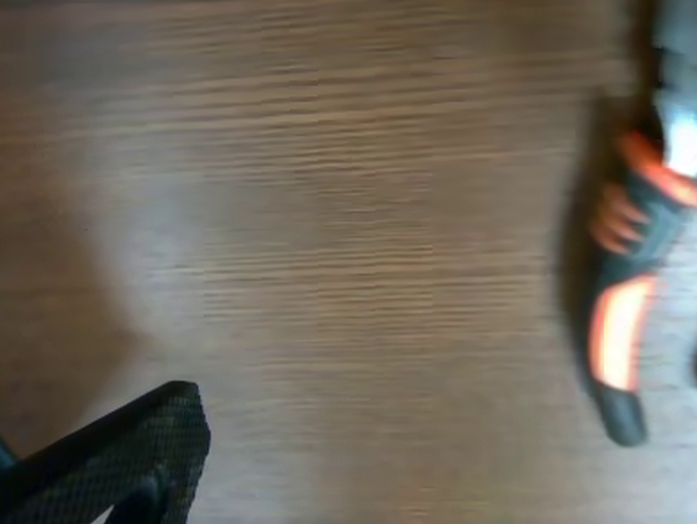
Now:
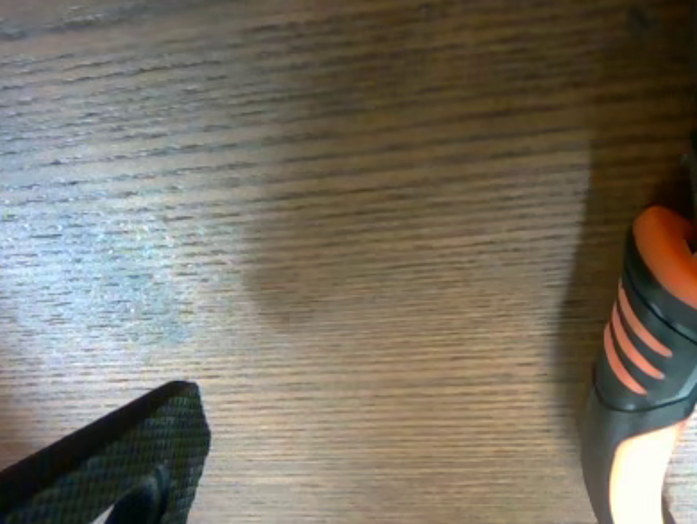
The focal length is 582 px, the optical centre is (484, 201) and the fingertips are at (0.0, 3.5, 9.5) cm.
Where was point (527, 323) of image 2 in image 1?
[541, 222]
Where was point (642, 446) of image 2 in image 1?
[622, 297]
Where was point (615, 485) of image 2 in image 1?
[602, 333]
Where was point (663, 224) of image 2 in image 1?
[635, 137]
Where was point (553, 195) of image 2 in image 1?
[564, 123]
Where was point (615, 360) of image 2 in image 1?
[605, 236]
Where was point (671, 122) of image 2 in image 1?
[643, 74]
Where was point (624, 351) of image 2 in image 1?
[612, 228]
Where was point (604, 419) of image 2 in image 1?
[595, 280]
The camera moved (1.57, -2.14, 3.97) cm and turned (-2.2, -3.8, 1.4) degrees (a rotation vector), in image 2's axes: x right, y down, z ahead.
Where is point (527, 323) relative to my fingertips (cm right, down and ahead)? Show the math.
Same point in image 1: (541, 222)
Lens distortion: small
With the camera's turn undone = (541, 222) rotated by (2.2, 3.8, -1.4) degrees = (580, 198)
Shift in y = 198 − 323 = -125 px
Pixels from centre = 198 − 201 = -3 px
Depth = (focal length × move down − pixels from centre × move ahead) / shift = (582 × (-2.14) − (-3) × 3.97) / (-125) = (-1245.48 − (-11.91)) / (-125) = -1233.57 / (-125) = 9.9 cm
Right of the camera = (x − centre x) × depth / focal length = (527 − 484) × 9.9 / 582 = 0.7 cm
Down from the camera = (y − centre y) × depth / focal length = (323 − 201) × 9.9 / 582 = 2.1 cm
From the fingertips = (right, down, depth) − fingertips = (0.7, 2.1, 9.9) − (0.0, 3.5, 9.5) = (0.7, -1.4, 0.4) cm
Between the fingers? maybe
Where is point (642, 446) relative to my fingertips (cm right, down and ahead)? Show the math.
Same point in image 1: (622, 297)
Lens distortion: small
With the camera's turn undone = (622, 297) rotated by (2.2, 3.8, -1.4) degrees = (665, 272)
Shift in y = 272 − 446 = -174 px
Pixels from centre = 272 − 201 = 71 px
Depth = (focal length × move down − pixels from centre × move ahead) / shift = (582 × (-2.14) − 71 × 3.97) / (-174) = (-1245.48 − 281.87) / (-174) = -1527.35 / (-174) = 8.8 cm
Right of the camera = (x − centre x) × depth / focal length = (642 − 484) × 8.8 / 582 = 2.4 cm
Down from the camera = (y − centre y) × depth / focal length = (446 − 201) × 8.8 / 582 = 3.7 cm
From the fingertips = (right, down, depth) − fingertips = (2.4, 3.7, 8.8) − (0.0, 3.5, 9.5) = (2.4, 0.2, -0.7) cm
Between the fingers? maybe
